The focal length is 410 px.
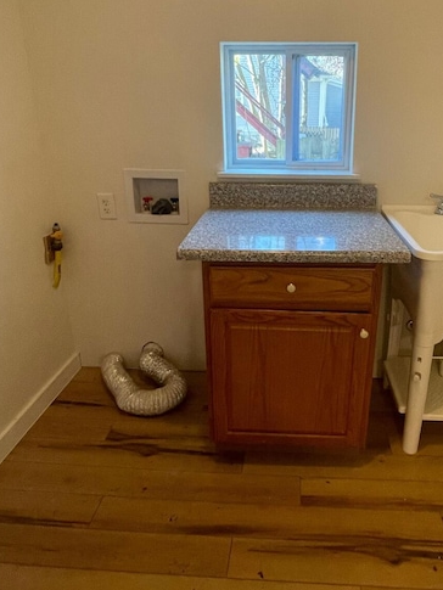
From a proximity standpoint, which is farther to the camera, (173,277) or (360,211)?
(173,277)

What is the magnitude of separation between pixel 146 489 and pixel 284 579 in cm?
55

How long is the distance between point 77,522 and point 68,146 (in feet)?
4.54

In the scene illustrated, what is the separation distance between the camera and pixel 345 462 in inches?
62.7

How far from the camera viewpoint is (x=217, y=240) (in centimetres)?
130

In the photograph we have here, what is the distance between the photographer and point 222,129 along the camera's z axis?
1.61 metres

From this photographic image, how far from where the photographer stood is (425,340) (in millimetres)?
1334

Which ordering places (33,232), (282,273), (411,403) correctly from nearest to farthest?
1. (282,273)
2. (411,403)
3. (33,232)

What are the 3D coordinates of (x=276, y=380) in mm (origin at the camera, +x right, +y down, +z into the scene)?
(195, 274, 1398)

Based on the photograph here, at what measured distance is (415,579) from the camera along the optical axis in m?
1.21

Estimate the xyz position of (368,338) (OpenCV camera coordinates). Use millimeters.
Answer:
(475, 135, 1285)

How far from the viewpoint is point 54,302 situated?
1979 mm

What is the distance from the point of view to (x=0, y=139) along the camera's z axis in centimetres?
154

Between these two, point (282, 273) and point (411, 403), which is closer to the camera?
point (282, 273)

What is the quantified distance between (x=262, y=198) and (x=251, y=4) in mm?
741

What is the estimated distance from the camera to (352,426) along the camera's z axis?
143cm

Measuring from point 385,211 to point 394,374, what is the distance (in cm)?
70

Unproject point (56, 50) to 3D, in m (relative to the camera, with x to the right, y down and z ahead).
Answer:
(-0.64, -0.97, 1.60)

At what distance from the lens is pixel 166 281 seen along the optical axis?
6.38 ft

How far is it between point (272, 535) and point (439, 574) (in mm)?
493

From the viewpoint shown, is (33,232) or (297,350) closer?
(297,350)

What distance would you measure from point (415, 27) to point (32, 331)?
195 centimetres

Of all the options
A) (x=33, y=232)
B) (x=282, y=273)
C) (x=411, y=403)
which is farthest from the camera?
(x=33, y=232)
